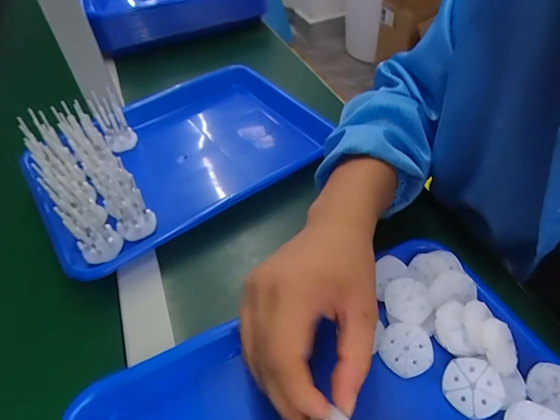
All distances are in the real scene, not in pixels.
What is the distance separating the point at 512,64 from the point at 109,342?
0.74 meters

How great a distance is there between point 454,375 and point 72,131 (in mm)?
457

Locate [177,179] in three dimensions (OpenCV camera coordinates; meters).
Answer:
(-0.125, -0.037, 0.466)

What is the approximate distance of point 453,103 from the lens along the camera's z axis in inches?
12.26

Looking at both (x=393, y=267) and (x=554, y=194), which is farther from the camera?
(x=393, y=267)

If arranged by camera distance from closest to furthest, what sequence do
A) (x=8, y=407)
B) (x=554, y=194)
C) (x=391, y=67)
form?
(x=554, y=194) < (x=391, y=67) < (x=8, y=407)

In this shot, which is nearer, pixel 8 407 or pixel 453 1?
pixel 453 1

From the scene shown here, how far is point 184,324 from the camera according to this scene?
0.33 m

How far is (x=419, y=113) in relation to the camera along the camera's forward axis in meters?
0.35

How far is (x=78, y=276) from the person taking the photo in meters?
0.34

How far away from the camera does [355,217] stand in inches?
11.38

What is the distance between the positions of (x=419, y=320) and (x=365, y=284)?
0.08 meters

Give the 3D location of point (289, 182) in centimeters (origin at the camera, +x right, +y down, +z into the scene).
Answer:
(1.1, -3.2, 43.8)

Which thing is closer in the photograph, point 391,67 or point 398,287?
point 398,287

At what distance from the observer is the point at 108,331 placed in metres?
0.71

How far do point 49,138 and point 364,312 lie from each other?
401mm

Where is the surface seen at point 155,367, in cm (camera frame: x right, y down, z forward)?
(-9.2, 11.7, 28.3)

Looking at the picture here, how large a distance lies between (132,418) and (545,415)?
280 millimetres

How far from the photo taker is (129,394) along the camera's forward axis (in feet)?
0.90

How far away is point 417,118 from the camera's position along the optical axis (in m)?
0.35

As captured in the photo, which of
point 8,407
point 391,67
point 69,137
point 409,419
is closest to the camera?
point 409,419

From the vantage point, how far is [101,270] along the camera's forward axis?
34.4 cm

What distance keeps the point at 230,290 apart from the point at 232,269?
0.02 m
